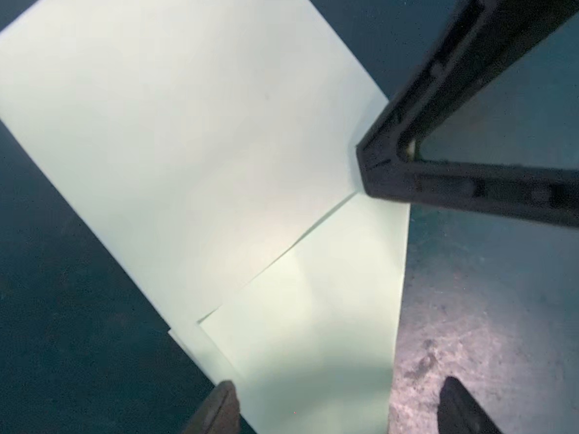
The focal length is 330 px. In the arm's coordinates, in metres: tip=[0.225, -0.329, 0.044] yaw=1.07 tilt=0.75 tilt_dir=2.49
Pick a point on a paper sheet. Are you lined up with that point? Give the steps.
Paper sheet: pixel (177, 109)
Where the gripper would land if it went straight down: (323, 356)
Gap right in the picture ≈ -0.060 m
Gap up in the picture ≈ 0.087 m
Picture right, in the arm's axes = (cos(yaw), sin(yaw)) = (cos(1.07), sin(1.07)) = (0.480, 0.877)
Picture up, in the arm's axes = (-sin(yaw), cos(yaw)) = (-0.877, 0.480)
Move = gap right · picture right + gap up · picture up = -0.060 · (0.480, 0.877) + 0.087 · (-0.877, 0.480) = (-0.105, -0.011) m
Goal = tip + move = (0.225, -0.329) + (-0.105, -0.011) = (0.120, -0.340) m
Distance to move = √((-0.105)² + (-0.011)²) = 0.106 m
Lined up (within 0.02 m)? 0.106 ≥ 0.02, so no
